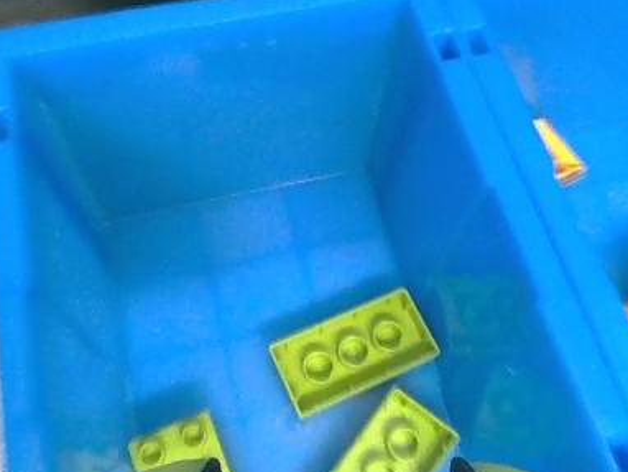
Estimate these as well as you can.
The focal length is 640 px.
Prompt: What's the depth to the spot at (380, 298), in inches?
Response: It's 10.6 inches away.

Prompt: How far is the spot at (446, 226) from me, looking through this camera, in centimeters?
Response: Roughly 23.0 centimeters.

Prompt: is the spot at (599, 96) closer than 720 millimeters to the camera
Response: Yes.

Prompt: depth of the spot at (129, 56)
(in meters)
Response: Around 0.211 meters.

